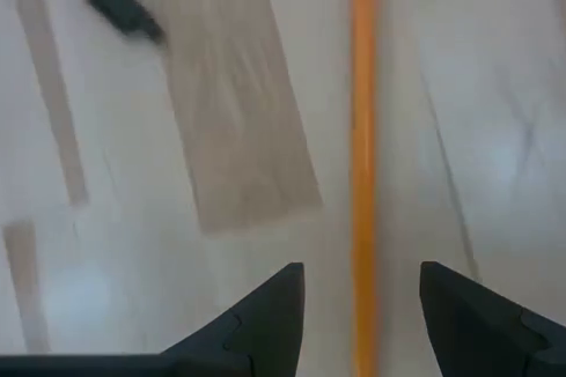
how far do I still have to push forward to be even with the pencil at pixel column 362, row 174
Roughly 0.9in.
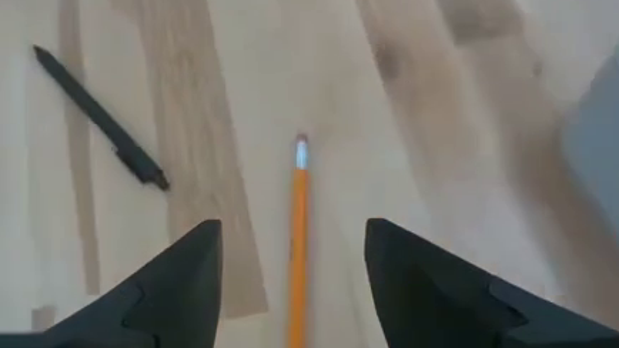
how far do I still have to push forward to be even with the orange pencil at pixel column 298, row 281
Roughly 3.9in.
